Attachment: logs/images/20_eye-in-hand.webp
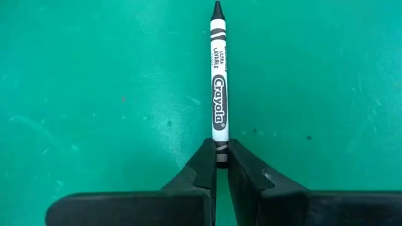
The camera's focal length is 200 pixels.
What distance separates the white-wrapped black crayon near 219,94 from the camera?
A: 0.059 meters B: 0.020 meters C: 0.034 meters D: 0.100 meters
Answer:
D
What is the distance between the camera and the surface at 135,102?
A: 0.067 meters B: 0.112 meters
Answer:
B
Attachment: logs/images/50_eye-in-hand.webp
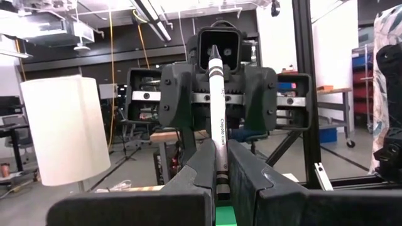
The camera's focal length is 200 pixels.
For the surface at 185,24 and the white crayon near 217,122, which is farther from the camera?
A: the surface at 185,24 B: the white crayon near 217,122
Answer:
A
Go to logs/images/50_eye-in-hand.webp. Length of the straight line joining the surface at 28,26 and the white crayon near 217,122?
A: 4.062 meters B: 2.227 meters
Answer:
A
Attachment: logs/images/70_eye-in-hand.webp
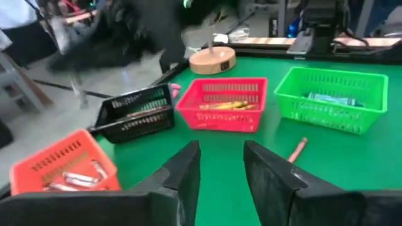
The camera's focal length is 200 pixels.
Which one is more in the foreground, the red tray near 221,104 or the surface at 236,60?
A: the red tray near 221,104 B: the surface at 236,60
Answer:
A
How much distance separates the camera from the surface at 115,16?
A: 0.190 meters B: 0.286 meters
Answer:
A
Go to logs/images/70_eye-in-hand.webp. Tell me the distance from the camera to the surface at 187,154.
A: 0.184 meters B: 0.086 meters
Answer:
B
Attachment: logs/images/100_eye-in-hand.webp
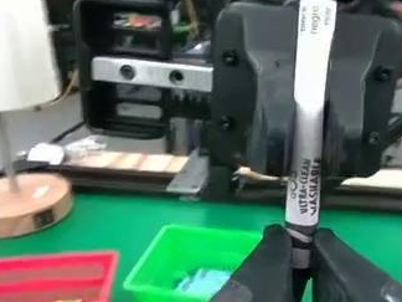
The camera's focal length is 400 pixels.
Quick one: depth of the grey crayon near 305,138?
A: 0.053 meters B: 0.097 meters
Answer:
B
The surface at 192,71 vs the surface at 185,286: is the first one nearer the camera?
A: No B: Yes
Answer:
B
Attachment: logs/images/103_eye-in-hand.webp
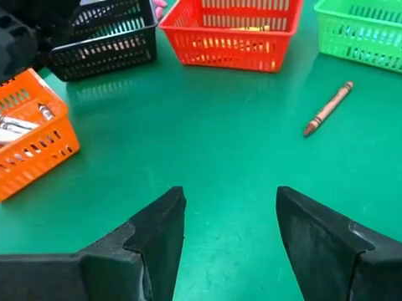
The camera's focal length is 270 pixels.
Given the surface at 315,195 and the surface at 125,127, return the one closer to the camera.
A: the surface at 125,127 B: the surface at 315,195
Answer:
B
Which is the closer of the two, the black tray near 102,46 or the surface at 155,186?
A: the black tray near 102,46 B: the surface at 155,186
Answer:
B
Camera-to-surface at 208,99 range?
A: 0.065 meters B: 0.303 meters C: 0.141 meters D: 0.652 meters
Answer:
B
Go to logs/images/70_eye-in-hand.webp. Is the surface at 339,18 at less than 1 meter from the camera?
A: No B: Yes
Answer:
B
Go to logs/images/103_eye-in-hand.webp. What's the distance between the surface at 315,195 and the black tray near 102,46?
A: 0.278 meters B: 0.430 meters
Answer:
A
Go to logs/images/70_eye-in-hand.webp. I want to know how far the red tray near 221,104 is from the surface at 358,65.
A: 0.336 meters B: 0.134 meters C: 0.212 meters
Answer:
A
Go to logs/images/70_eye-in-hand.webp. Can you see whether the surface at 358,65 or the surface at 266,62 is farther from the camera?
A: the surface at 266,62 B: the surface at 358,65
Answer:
A
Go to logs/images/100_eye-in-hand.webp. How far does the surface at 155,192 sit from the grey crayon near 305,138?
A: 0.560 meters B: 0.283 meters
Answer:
A
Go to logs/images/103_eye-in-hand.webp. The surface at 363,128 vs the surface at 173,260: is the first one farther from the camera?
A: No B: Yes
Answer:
B
